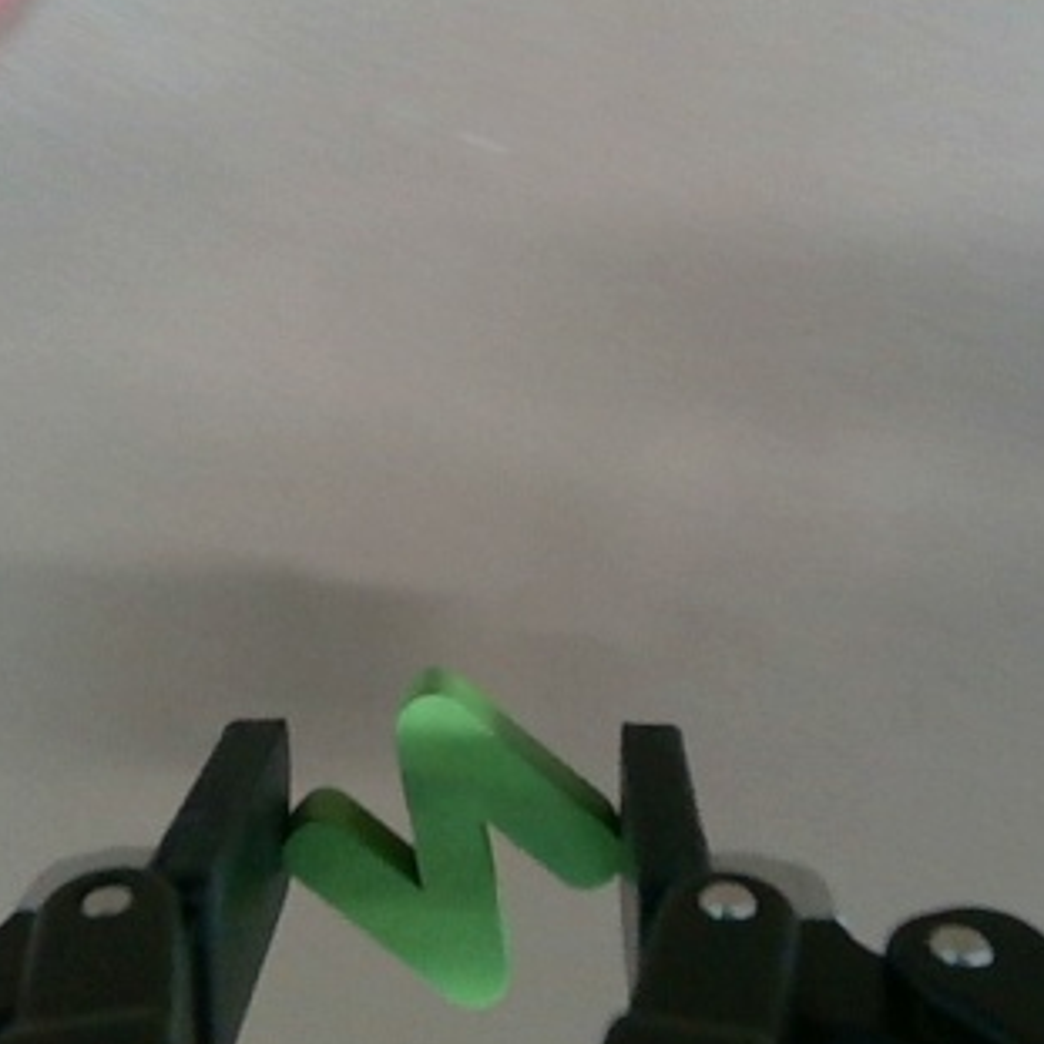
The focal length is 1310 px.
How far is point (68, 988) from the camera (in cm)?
10.1
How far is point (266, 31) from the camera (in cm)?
19.8
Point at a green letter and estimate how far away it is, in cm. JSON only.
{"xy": [454, 837], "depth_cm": 15.1}
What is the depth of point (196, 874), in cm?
12.4
